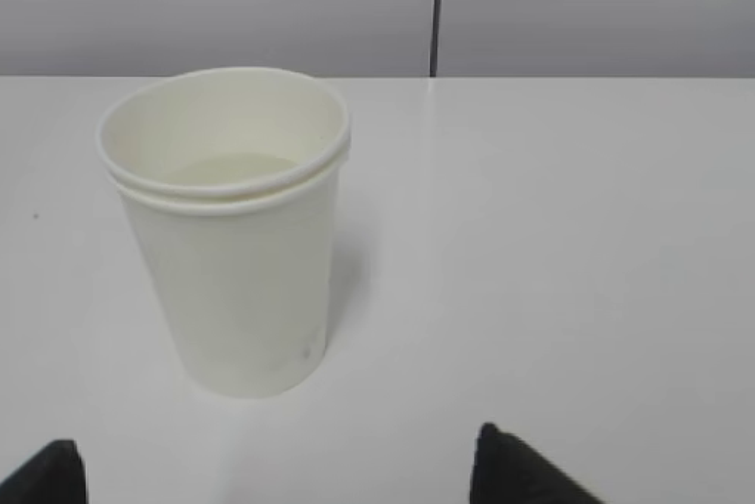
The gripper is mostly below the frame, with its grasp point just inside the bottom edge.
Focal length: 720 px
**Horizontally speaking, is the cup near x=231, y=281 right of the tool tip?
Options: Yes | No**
No

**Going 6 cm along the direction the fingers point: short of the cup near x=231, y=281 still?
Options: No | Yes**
Yes

